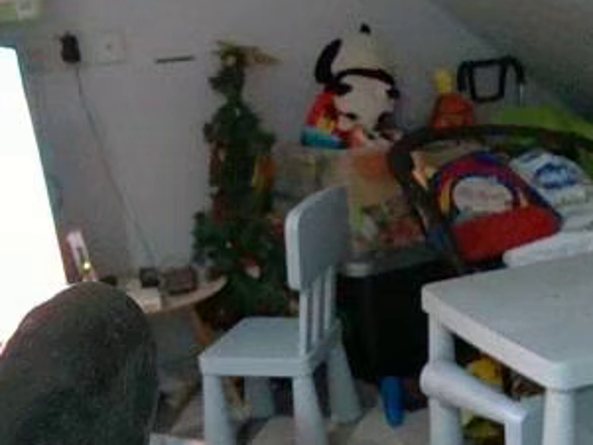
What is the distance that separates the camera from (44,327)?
0.289ft

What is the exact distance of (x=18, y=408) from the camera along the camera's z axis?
0.072 meters

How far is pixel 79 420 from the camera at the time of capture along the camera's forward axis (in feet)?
0.245

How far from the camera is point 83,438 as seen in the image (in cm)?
7.5

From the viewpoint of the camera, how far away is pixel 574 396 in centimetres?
124.1

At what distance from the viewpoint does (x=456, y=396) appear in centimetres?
152.4

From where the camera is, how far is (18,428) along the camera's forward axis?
0.226 feet

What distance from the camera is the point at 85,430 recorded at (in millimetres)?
75

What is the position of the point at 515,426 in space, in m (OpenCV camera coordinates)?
(0.387, 0.359, 1.372)

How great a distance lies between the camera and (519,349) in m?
1.296
